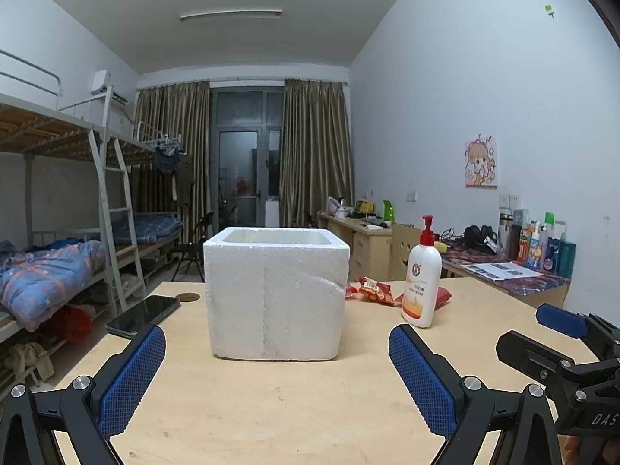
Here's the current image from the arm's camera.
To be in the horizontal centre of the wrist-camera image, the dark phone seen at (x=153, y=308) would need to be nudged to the right.
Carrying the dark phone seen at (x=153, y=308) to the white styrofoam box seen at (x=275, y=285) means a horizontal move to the right in the frame.
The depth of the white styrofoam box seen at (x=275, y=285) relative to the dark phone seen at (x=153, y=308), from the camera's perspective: closer.
